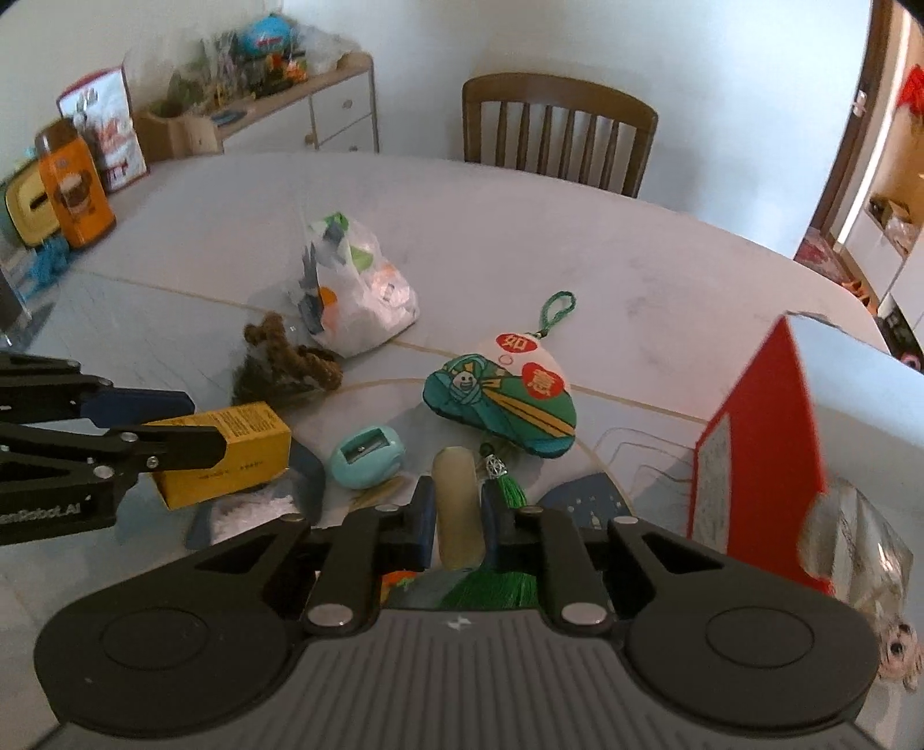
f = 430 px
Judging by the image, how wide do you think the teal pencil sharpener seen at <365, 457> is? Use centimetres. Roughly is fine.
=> Roughly 4 cm.
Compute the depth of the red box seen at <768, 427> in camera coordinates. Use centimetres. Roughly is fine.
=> It's about 15 cm away.
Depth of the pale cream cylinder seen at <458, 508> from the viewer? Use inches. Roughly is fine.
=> About 5 in.
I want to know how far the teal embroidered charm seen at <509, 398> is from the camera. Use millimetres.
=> Somewhere near 214 mm.
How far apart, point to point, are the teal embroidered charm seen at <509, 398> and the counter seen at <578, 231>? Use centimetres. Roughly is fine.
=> Roughly 24 cm.
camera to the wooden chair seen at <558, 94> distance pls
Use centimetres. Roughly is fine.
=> It's 81 cm away.
